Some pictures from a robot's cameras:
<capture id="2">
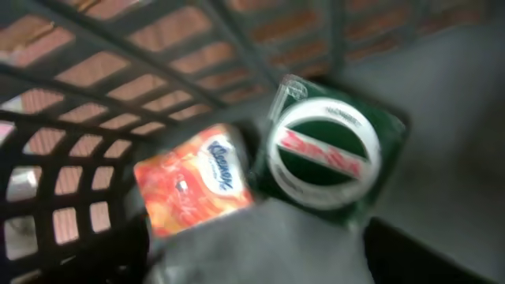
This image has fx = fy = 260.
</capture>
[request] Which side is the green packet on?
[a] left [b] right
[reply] [b] right
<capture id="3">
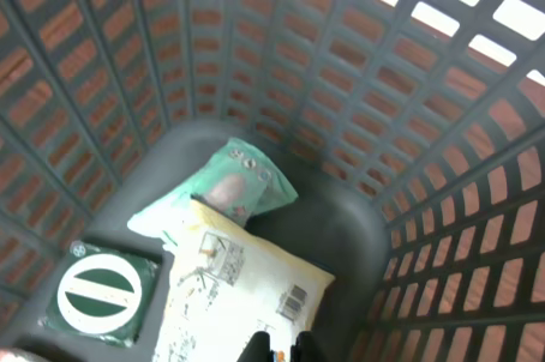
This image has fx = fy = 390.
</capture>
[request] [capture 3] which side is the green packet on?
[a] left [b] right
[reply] [a] left
